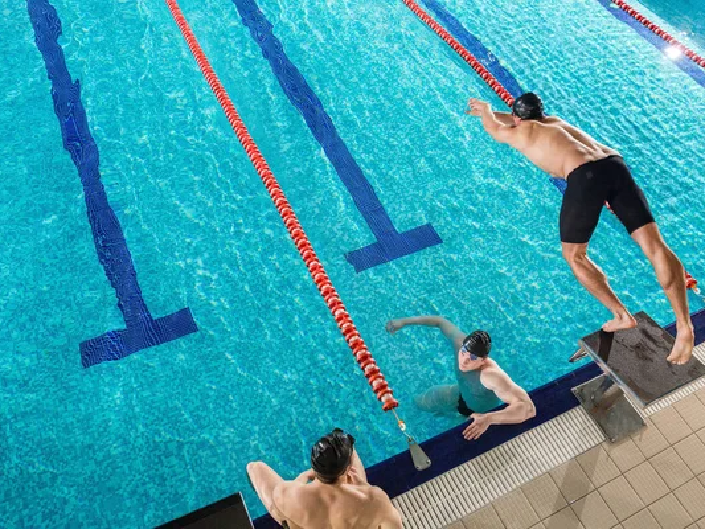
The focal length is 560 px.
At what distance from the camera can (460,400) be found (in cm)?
325

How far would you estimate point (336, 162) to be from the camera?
15.5 ft

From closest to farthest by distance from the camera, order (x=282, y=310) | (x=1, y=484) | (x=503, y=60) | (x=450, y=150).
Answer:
(x=1, y=484), (x=282, y=310), (x=450, y=150), (x=503, y=60)

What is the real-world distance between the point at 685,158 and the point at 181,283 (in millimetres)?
4318

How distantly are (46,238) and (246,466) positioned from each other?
7.66 feet

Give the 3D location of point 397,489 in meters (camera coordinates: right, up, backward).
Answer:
(0.24, -1.22, -3.05)

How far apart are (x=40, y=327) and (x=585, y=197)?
11.5 ft

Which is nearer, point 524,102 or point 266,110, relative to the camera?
point 524,102

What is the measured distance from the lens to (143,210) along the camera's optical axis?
431 centimetres

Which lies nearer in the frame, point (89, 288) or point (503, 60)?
point (89, 288)

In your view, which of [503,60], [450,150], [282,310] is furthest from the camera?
[503,60]

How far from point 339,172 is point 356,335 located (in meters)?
1.60

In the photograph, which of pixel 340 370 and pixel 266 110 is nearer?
pixel 340 370

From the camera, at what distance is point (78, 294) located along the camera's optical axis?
12.6ft

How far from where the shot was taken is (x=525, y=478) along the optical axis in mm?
3017

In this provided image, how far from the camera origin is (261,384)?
354cm

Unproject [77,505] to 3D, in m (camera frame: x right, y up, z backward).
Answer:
(-1.49, -1.31, -3.04)

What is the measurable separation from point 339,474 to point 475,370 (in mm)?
1035

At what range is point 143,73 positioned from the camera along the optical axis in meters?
5.22

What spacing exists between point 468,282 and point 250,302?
1.55 meters

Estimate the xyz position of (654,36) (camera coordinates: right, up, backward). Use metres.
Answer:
(3.19, 2.42, -6.00)

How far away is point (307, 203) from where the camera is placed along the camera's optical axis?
4435 mm

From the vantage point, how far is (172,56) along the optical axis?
5361 mm
